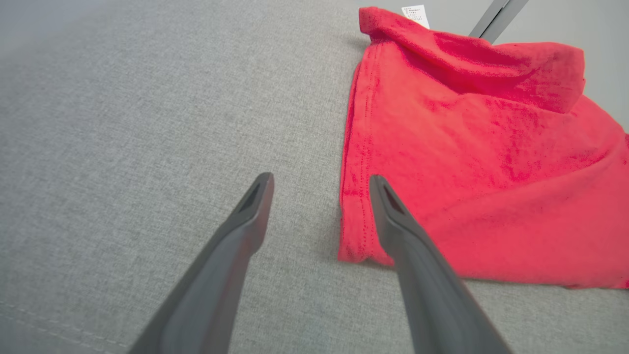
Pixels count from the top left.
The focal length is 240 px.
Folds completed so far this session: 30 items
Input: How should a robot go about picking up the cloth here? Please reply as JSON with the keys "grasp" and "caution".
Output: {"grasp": "pinch the stitched edge or a corner between the fingers and lift slowly", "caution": "avoid snagging the surface underneath or pulling on the small tag"}
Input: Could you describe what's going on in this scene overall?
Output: A piece of cloth lies loosely folded and a little rumpled on a grey, fabric-like surface, with a small white tag near its top edge. Two dark gripper fingers reach in from the bottom of the view, one of them overlapping the cloth's edge.
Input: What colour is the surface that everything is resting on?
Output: The surface is grey.
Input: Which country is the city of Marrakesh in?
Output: Morocco
Input: Depth estimate for the garment at pixel [467, 162], please. Answer in mm.
Output: 208
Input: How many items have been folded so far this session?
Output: 30 items have been folded so far this session.
